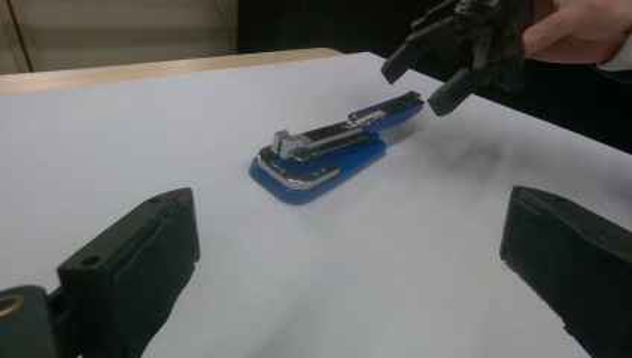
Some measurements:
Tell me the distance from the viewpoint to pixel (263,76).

About 423 mm from the camera.

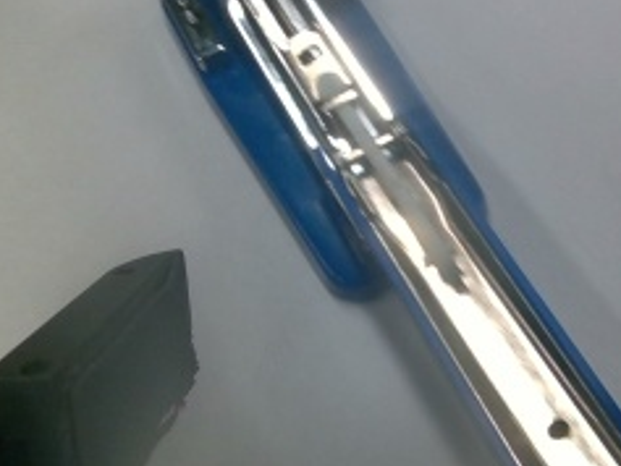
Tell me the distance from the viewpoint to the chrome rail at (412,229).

About 122 mm from the camera.

